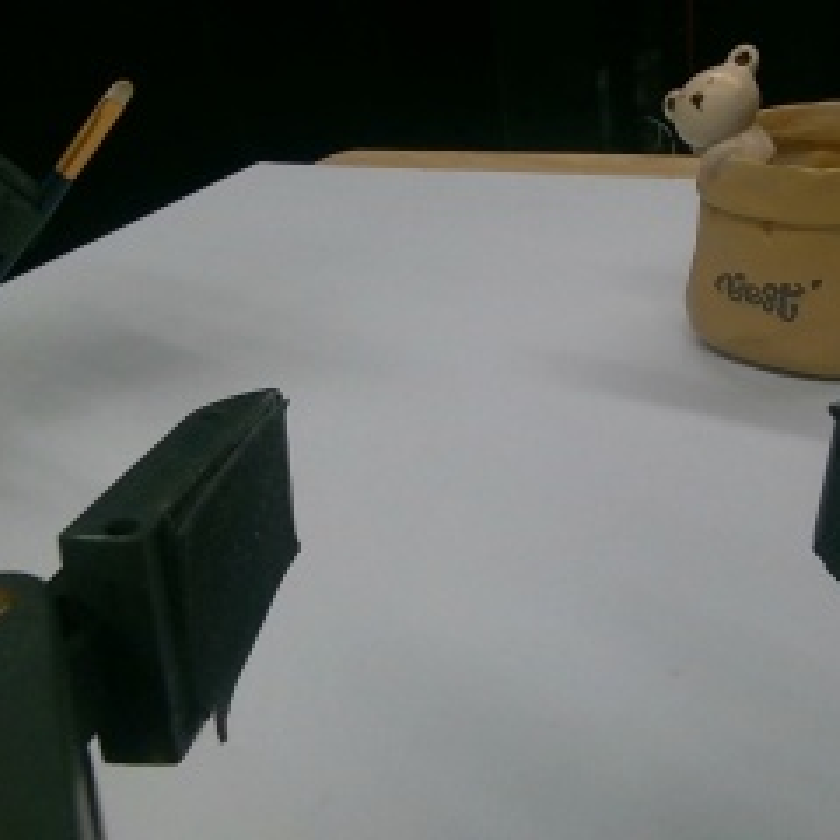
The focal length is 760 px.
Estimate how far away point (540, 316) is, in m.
0.350
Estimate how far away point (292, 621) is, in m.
0.223
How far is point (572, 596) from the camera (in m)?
0.211
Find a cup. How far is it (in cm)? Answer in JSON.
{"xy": [806, 246], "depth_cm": 24.0}
